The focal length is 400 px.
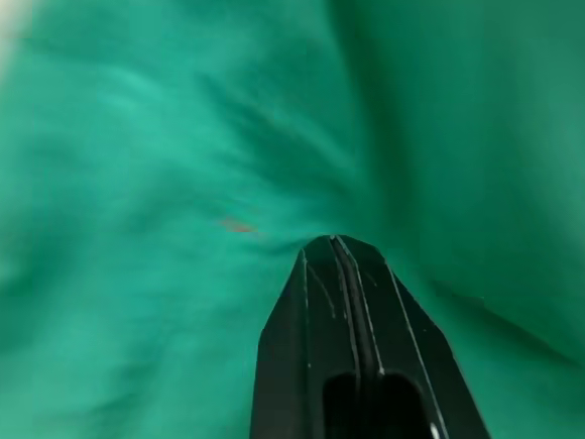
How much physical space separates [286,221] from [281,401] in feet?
0.168

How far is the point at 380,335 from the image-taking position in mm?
64

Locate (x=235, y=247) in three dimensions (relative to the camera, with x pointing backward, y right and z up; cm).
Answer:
(-10.0, -1.4, -0.7)

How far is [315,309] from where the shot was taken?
2.67 inches

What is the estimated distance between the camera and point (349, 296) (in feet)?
0.231

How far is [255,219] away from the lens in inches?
3.96

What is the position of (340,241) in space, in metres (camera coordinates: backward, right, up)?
(-0.085, 0.010, -0.005)

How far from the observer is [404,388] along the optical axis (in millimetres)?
58

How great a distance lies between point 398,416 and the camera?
0.059 meters

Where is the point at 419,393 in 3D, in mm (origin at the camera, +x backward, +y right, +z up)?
(-56, 18, -24)

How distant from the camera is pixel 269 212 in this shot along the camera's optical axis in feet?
0.332

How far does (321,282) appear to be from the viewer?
0.073 meters

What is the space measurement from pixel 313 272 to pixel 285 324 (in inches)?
0.48

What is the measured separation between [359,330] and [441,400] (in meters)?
0.015

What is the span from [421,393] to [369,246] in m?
0.033

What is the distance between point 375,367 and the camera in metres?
0.059
